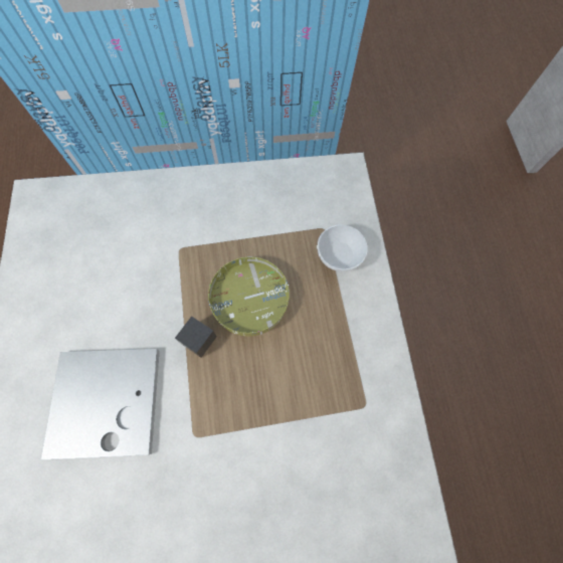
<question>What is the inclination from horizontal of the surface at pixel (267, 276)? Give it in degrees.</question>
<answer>0</answer>
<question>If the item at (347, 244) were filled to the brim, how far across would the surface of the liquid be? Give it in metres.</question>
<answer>0.087</answer>
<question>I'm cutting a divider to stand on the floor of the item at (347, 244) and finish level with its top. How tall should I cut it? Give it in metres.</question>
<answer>0.031</answer>
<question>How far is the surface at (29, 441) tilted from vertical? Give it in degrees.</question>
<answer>90</answer>
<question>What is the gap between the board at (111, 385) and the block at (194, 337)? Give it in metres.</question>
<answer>0.037</answer>
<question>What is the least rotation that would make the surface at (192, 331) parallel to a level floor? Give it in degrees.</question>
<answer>0</answer>
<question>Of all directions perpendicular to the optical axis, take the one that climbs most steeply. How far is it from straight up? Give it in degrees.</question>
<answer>69</answer>
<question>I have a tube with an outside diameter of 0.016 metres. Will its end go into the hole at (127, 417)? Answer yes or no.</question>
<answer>yes</answer>
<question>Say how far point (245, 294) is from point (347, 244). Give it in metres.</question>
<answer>0.216</answer>
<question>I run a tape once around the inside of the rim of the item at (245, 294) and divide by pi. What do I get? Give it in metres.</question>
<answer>0.138</answer>
